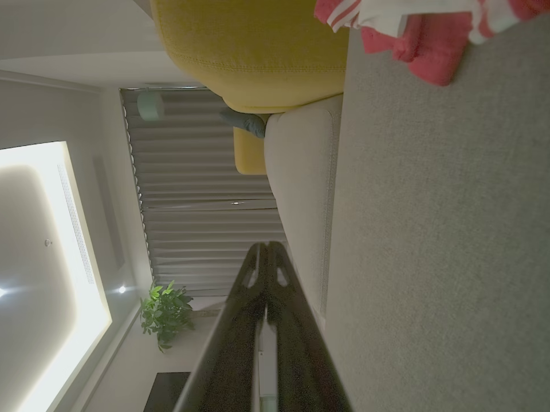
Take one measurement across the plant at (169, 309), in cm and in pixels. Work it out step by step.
True size: about 69.4 cm
Endpoints: (144, 330), (187, 295)
Size in the image = sqrt((187 - 144)^2 + (330 - 295)^2) = 55 px
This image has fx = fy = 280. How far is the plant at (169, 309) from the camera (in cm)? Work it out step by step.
Depth = focal length * true size / size in the image = 280 * 69.4 / 55 = 353.3 cm
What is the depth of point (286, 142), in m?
1.104
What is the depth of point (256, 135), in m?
2.540
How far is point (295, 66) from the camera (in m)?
0.491
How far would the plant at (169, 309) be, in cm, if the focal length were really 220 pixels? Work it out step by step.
Depth = focal length * true size / size in the image = 220 * 69.4 / 55 = 277.6 cm
